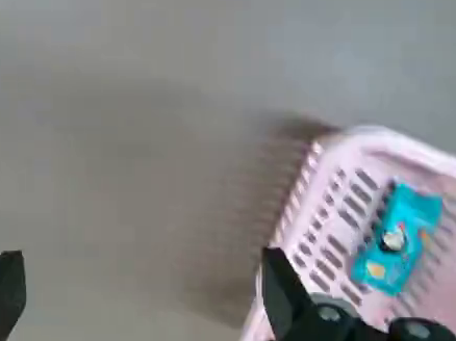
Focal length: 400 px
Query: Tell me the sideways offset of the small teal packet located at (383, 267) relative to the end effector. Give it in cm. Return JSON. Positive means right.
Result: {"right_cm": 26.0}
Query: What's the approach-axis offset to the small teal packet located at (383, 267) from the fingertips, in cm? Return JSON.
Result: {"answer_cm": 30.0}
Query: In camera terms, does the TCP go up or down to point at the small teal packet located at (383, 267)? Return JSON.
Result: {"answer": "down"}
